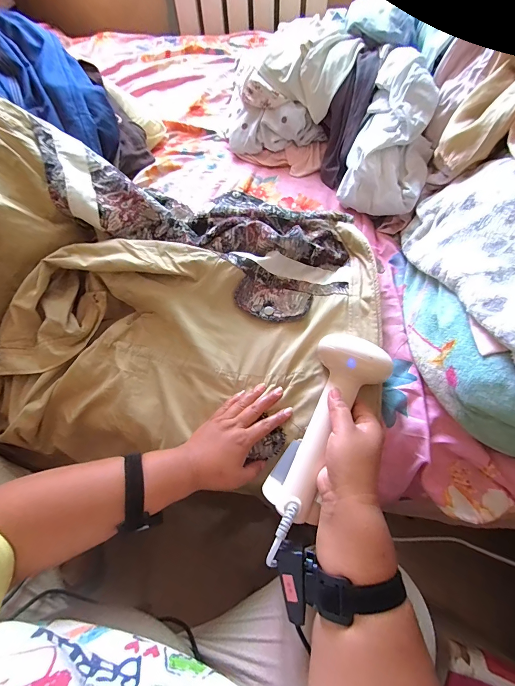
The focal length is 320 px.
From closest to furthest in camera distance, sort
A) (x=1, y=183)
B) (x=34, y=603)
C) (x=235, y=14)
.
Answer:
(x=34, y=603), (x=1, y=183), (x=235, y=14)

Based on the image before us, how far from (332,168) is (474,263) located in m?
0.413

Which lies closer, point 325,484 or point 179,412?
point 325,484

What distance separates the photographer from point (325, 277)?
57.2 centimetres

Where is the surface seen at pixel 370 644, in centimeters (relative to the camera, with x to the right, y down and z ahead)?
(9.5, 25.5, 27.2)

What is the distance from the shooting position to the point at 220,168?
2.535 feet

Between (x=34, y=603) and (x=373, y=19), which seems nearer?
(x=34, y=603)

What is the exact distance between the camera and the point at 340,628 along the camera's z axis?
0.288 metres

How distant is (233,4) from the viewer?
126.2cm

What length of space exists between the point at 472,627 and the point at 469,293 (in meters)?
0.834

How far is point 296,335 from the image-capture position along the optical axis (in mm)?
526

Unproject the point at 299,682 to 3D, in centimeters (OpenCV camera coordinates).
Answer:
(4.3, 34.3, 32.6)

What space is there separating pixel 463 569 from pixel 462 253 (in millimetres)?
786

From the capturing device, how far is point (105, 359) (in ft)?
1.679

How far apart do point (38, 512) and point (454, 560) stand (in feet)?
3.084

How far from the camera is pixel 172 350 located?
1.715 ft

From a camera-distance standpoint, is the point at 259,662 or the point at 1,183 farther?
the point at 1,183

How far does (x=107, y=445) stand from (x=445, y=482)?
1.697ft

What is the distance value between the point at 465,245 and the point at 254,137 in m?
0.561

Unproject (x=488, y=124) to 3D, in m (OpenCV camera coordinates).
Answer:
(0.340, -0.322, 0.475)

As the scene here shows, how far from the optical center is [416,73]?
572 mm

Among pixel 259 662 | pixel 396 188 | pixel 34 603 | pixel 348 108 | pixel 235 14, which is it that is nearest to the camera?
pixel 259 662

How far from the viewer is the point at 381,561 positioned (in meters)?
0.294
